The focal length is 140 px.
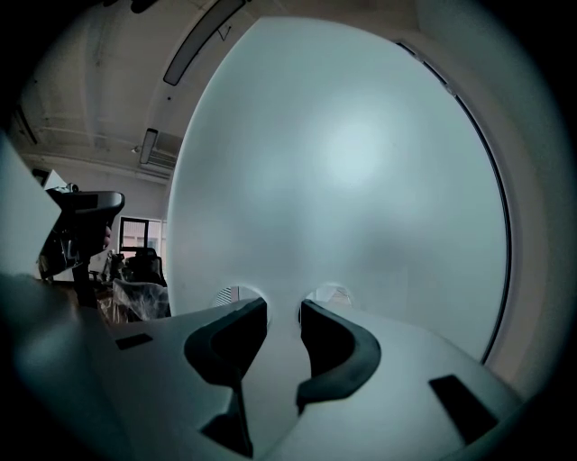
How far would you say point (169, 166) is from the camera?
265.7 centimetres

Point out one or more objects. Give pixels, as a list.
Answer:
- frosted pane (361, 181)
